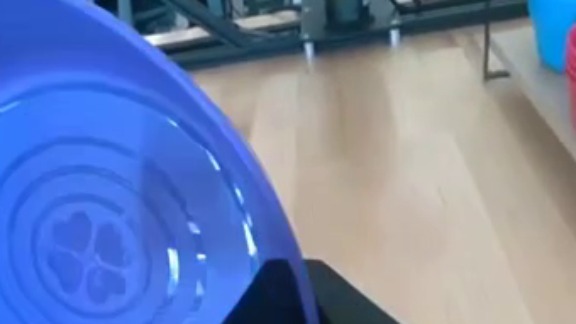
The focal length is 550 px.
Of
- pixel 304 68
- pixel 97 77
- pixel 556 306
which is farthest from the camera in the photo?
pixel 304 68

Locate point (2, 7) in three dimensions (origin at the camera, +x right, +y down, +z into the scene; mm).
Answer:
(-55, -30, 103)

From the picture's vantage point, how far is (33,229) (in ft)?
0.44

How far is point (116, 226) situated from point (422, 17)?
62.3 centimetres

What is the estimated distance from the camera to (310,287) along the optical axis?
80 mm

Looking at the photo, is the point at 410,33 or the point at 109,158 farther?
the point at 410,33

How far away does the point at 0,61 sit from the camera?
0.12 metres

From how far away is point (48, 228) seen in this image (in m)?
0.13

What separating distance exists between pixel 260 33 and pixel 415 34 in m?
0.19

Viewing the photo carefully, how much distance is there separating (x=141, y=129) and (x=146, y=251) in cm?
3.0

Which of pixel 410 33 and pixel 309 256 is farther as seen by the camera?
pixel 410 33

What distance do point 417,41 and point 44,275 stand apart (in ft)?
2.05

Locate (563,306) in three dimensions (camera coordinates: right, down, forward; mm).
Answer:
(162, 86, 331)

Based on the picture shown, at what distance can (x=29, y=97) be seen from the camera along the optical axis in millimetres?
124

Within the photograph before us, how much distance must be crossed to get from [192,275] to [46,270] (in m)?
0.04

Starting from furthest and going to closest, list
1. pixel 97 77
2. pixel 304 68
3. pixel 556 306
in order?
pixel 304 68 > pixel 556 306 > pixel 97 77

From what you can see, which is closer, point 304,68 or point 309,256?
point 309,256

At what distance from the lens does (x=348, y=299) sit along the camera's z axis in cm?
8.5

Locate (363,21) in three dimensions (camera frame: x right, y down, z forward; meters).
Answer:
(0.089, -0.169, 0.685)

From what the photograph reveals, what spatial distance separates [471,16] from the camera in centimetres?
67.6

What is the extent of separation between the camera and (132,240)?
130mm

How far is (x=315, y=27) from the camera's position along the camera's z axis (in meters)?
0.69

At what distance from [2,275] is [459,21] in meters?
0.64
